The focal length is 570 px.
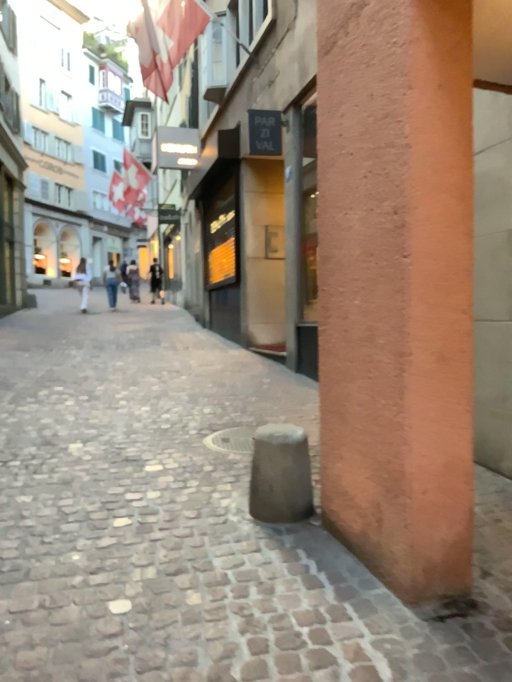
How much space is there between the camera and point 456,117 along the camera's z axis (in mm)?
2029

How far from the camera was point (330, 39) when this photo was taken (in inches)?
97.6

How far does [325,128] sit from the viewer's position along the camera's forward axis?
251cm

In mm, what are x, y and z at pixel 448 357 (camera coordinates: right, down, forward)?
(680, 83, 2021)

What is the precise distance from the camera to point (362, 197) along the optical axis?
2318mm

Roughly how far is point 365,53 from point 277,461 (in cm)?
181

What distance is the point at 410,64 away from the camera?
1.99 meters

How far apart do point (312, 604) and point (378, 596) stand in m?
0.25

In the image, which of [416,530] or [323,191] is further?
[323,191]

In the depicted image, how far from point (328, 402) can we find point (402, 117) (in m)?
1.19

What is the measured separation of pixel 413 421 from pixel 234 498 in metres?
1.30

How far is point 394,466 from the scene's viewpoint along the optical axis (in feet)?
6.91

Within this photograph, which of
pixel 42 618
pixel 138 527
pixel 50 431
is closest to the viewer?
pixel 42 618

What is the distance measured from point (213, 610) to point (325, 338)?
1159mm

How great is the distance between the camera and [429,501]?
211 cm

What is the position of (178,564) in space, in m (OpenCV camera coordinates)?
(-0.31, 0.95, 2.37)

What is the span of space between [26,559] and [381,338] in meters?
1.76

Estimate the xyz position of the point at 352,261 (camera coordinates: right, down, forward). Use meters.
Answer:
(0.40, -0.30, 2.39)

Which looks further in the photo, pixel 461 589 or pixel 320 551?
pixel 320 551

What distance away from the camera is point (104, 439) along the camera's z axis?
4.14 meters

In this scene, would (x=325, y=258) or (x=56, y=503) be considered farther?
(x=56, y=503)

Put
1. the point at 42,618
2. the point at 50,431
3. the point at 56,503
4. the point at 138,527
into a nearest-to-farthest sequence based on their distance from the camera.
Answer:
1. the point at 42,618
2. the point at 138,527
3. the point at 56,503
4. the point at 50,431

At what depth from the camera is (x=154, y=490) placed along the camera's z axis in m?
3.17
